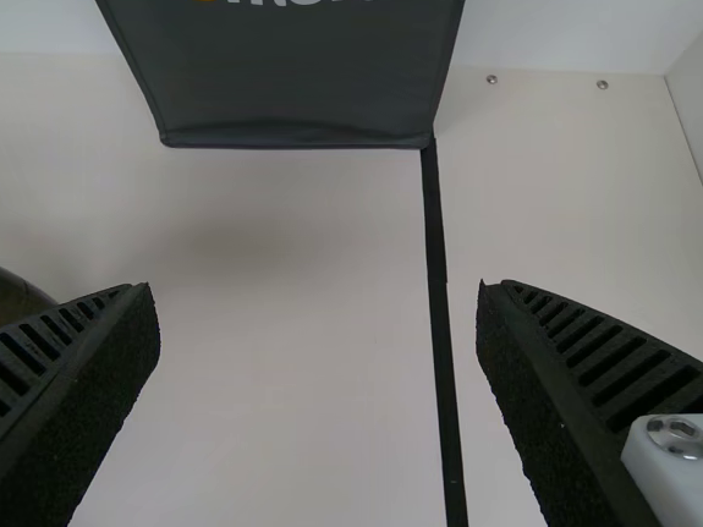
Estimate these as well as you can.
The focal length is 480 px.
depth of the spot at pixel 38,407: 7.3 cm
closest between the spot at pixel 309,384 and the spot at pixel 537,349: the spot at pixel 537,349
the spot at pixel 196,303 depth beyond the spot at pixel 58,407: 37.6 cm
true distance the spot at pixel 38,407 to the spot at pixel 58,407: 0.3 cm
